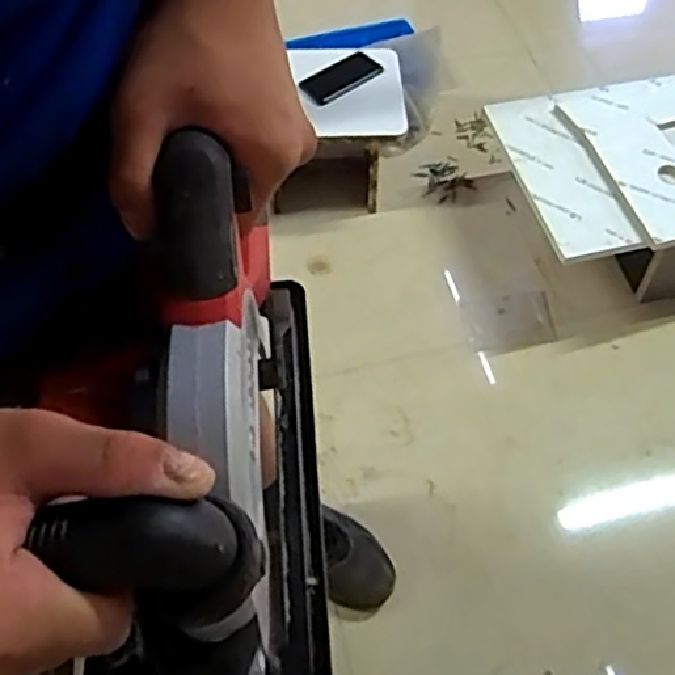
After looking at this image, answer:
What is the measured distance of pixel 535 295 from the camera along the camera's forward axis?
1.554 meters

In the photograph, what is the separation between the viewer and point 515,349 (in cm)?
148.9

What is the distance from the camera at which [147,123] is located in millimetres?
327

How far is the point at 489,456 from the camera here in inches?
55.23

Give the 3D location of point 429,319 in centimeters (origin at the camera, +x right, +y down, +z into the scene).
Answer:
(17.8, -3.8, 153.5)

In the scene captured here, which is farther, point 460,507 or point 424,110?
point 424,110

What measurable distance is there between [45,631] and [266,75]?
0.744ft

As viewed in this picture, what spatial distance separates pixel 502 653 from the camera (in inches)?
49.08

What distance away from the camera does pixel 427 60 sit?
177.8 cm

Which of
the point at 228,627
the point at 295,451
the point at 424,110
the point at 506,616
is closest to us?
the point at 228,627

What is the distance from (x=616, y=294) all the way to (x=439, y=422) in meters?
0.457

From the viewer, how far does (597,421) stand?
1427mm

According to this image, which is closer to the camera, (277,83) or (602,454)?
(277,83)

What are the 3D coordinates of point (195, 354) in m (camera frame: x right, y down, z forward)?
(-0.053, 0.005, 0.314)

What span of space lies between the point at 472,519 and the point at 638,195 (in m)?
0.633

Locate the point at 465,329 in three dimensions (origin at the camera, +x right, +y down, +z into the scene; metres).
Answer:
(0.246, -0.017, 1.518)

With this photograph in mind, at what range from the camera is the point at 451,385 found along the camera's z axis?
1.466 meters

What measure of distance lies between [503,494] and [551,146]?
65.7cm

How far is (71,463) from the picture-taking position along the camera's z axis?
260 millimetres

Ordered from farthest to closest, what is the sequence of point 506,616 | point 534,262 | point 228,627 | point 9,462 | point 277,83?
point 534,262
point 506,616
point 277,83
point 228,627
point 9,462

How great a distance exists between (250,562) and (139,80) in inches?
7.54

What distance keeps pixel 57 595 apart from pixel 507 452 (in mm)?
1217

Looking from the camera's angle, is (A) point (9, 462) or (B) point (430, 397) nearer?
(A) point (9, 462)
